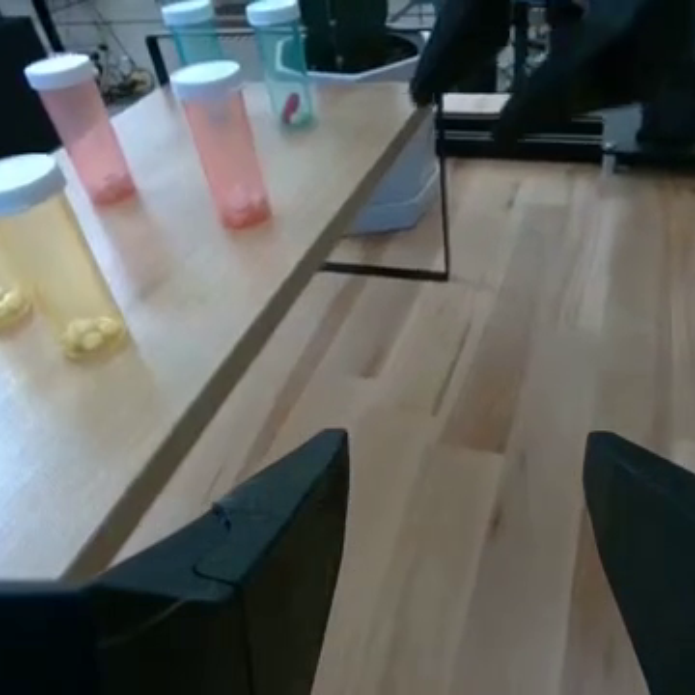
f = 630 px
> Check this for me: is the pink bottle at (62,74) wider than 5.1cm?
nope
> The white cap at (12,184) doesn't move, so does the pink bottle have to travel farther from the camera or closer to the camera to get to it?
closer
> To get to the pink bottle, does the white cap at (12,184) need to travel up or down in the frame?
up
